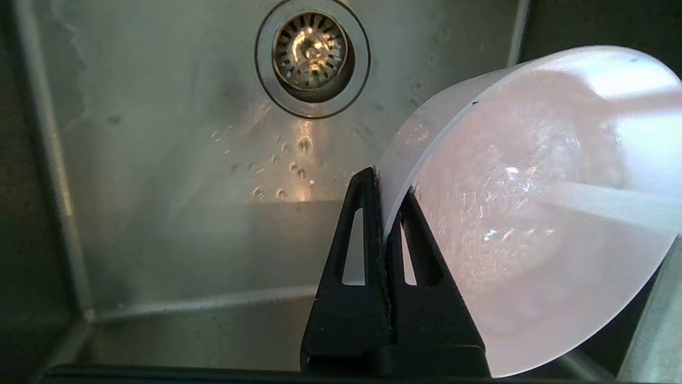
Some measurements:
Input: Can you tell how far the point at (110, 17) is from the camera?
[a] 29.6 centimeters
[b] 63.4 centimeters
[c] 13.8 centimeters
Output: [a] 29.6 centimeters
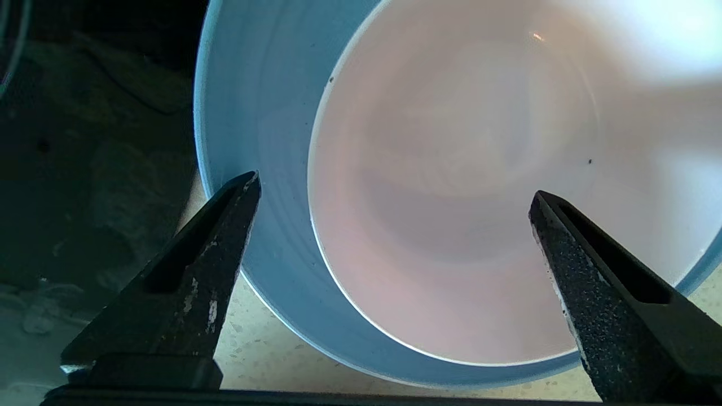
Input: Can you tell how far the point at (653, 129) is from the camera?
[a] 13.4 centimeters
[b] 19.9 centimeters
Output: [a] 13.4 centimeters
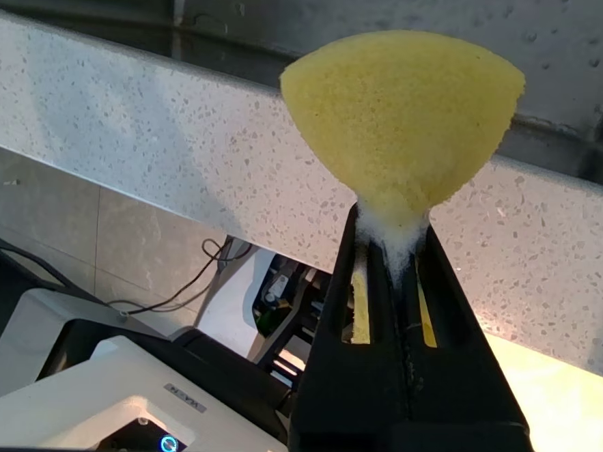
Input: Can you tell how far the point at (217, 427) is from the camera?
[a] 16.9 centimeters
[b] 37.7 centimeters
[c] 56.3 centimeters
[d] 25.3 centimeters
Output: [b] 37.7 centimeters
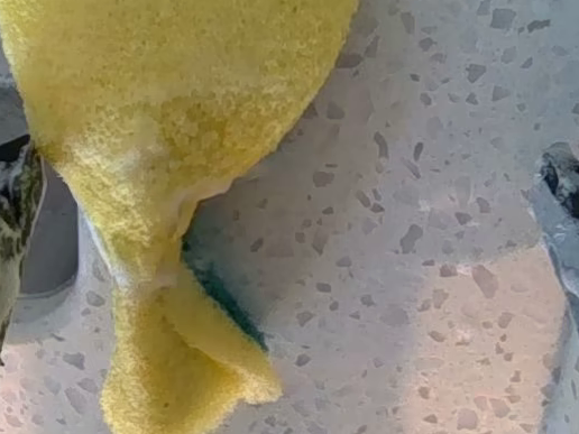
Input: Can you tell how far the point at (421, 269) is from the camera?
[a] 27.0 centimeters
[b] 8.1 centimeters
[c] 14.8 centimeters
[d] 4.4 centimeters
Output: [c] 14.8 centimeters
